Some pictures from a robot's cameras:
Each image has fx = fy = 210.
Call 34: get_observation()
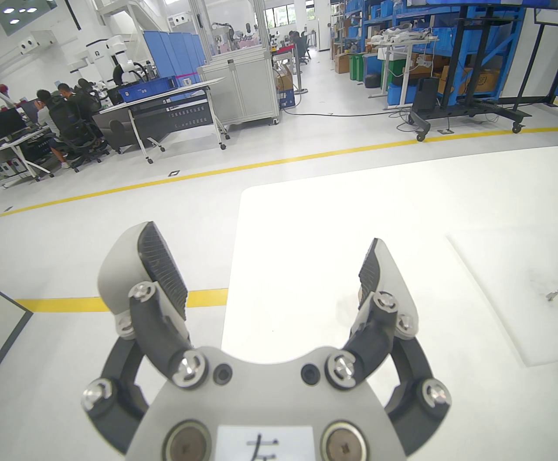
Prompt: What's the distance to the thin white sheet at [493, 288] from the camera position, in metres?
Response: 0.258 m

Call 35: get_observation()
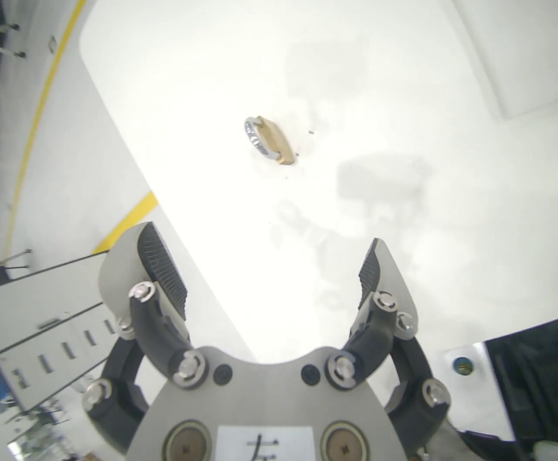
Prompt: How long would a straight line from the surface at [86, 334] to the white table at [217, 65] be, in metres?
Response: 1.625 m

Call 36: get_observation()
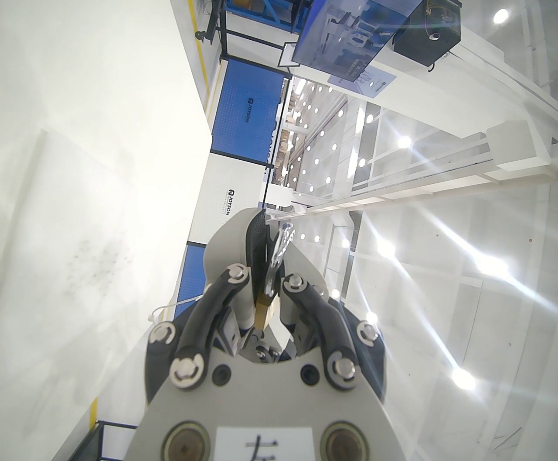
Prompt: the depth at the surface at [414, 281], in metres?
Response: 6.144 m

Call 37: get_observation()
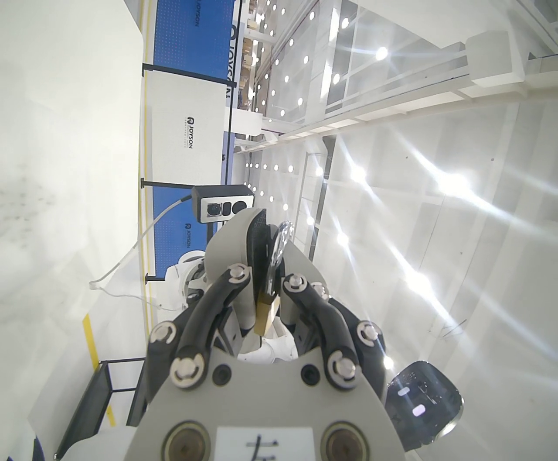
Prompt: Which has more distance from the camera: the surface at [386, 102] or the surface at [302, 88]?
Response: The surface at [302, 88]

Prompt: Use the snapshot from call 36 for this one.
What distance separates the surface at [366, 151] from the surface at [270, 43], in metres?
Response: 5.977 m

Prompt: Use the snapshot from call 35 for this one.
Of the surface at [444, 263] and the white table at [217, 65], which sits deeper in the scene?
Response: The white table at [217, 65]

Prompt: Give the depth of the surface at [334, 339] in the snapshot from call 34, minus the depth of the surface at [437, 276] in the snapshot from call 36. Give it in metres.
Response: -5.402 m

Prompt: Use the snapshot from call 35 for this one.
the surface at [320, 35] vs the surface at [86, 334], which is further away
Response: The surface at [86, 334]

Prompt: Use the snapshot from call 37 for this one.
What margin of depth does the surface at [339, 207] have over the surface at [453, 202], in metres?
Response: 2.745 m

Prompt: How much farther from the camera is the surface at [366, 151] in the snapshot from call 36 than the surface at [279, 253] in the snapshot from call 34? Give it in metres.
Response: 7.098 m

